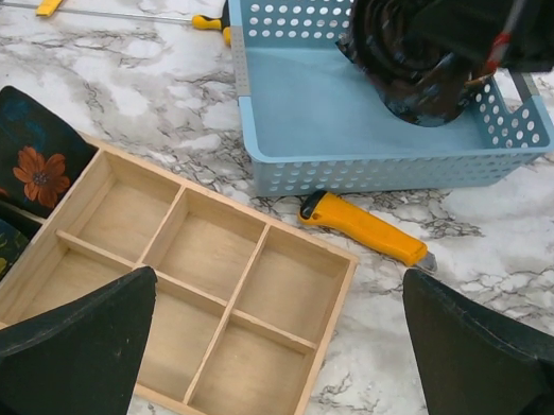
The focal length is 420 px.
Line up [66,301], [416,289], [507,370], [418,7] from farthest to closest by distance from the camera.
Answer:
[66,301], [418,7], [416,289], [507,370]

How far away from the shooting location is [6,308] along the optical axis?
30.2cm

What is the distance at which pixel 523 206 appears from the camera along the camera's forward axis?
44.5 centimetres

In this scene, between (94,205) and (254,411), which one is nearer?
(254,411)

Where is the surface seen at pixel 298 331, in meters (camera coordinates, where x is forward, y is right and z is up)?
(0.356, 0.019, -0.108)

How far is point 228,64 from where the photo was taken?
18.67 inches

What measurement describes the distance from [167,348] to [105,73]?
0.291m

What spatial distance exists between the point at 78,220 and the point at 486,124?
43.0 centimetres

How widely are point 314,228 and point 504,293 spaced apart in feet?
0.659

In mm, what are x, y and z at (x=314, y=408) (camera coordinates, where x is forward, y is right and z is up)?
(333, 31, -165)

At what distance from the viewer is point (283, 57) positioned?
0.485 metres

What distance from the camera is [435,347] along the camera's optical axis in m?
0.112

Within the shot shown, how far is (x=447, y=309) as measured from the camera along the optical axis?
0.103m

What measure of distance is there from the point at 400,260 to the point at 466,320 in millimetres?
308

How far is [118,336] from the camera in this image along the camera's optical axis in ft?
0.388

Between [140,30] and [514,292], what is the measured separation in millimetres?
488

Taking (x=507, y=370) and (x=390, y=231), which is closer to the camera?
(x=507, y=370)

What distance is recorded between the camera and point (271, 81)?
1.537ft

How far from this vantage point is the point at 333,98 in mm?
470

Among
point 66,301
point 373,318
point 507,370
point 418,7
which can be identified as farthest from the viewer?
point 373,318

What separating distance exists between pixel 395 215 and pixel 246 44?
25.3 centimetres

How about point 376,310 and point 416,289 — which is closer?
point 416,289

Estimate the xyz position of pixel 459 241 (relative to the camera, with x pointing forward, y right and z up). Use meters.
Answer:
(0.416, 0.187, -0.035)
